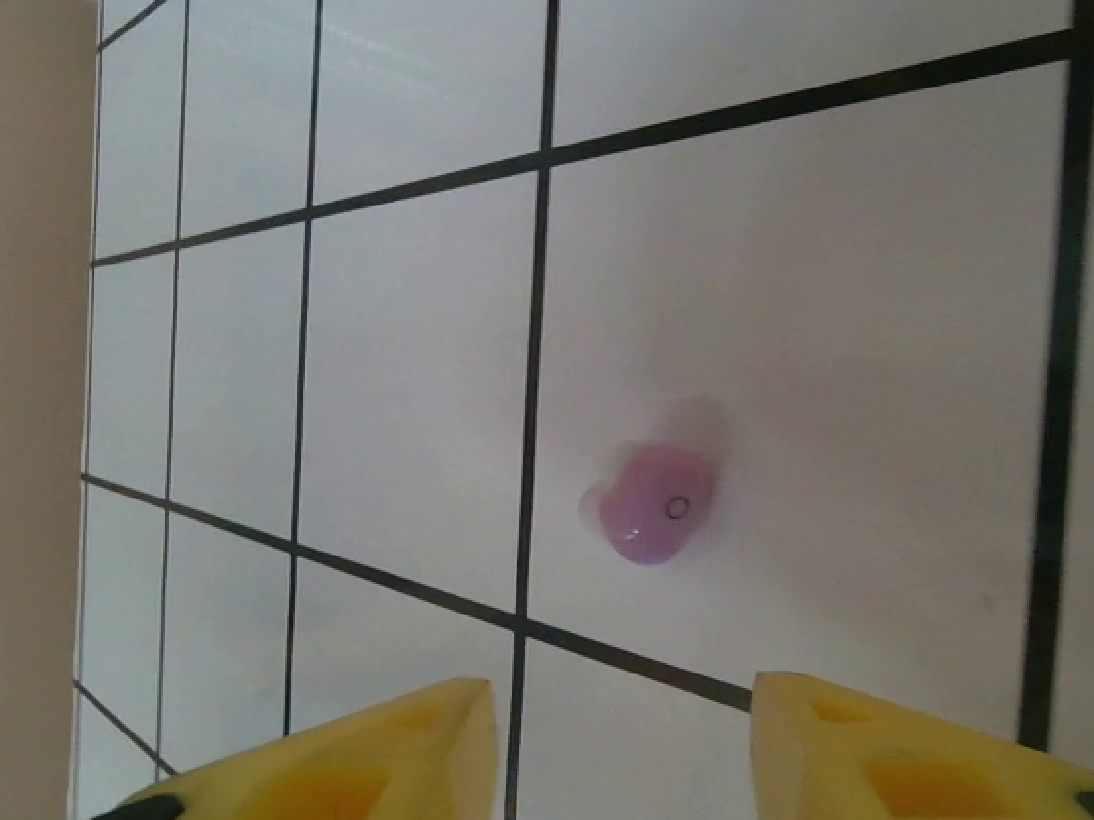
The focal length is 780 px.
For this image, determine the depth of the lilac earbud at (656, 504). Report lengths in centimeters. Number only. 13.5
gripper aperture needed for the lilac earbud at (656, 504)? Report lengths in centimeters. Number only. 1.7
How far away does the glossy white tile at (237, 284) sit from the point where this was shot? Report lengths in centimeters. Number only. 26.2
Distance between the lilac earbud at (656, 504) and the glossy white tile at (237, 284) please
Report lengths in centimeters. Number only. 19.4
